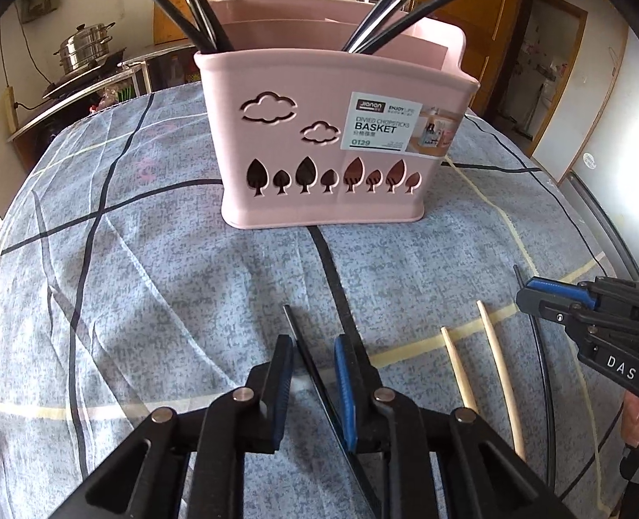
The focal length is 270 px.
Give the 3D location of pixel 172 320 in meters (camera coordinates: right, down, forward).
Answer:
(-0.076, 0.031, 0.121)

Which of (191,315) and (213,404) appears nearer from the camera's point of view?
(213,404)

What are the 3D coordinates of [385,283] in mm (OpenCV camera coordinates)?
(37, 13, 149)

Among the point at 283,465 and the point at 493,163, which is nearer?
the point at 283,465

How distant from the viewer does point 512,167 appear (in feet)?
0.888

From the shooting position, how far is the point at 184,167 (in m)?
0.195

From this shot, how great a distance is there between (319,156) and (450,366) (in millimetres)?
132

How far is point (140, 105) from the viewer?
11.42 inches

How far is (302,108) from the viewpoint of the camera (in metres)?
0.111

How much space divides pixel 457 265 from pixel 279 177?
127 mm

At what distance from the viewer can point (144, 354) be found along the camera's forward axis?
0.108 m

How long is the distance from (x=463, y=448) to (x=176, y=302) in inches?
5.52

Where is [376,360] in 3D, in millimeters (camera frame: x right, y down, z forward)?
(28, 49, 123)

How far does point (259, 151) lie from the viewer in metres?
0.129

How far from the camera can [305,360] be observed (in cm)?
11.9

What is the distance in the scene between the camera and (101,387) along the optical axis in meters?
0.092

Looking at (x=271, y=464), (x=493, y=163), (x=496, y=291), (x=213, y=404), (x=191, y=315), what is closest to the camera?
(x=213, y=404)

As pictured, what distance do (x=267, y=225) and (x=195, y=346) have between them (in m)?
0.086

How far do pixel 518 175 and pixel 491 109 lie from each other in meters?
3.135

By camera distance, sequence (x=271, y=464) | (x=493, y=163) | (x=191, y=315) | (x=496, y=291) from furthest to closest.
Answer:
(x=493, y=163)
(x=496, y=291)
(x=191, y=315)
(x=271, y=464)

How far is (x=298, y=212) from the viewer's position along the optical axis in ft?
0.547

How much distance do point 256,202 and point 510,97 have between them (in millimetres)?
3736

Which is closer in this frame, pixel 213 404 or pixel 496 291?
pixel 213 404
